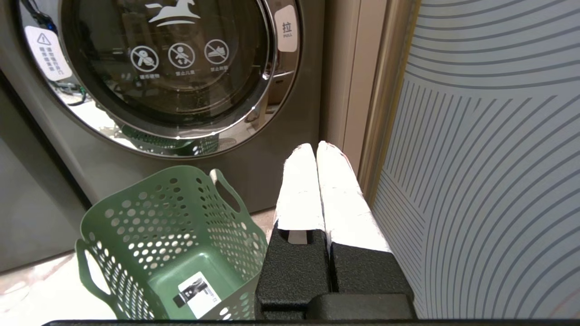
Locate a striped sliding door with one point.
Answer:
(489,181)

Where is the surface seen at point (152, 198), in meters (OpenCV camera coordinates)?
(-0.330, 0.084, 0.718)

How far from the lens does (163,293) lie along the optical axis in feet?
2.563

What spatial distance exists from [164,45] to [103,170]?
354mm

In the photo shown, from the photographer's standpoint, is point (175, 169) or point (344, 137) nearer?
point (175, 169)

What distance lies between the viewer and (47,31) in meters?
0.520

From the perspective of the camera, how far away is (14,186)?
27.72 inches

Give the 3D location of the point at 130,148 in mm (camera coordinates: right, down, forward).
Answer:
(-373, -38, 697)

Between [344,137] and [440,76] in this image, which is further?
[344,137]

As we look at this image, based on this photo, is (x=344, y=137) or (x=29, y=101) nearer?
(x=29, y=101)

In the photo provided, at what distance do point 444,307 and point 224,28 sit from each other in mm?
635

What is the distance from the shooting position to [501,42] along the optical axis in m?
0.256

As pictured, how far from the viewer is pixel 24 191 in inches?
28.31

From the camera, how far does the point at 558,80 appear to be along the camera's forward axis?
0.221m

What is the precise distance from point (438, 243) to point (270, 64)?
19.86 inches

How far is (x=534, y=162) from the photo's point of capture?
0.834 feet

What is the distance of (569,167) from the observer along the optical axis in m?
0.229

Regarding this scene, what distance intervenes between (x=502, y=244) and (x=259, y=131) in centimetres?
58.0

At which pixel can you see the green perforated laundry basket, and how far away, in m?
[172, 244], 0.811 m
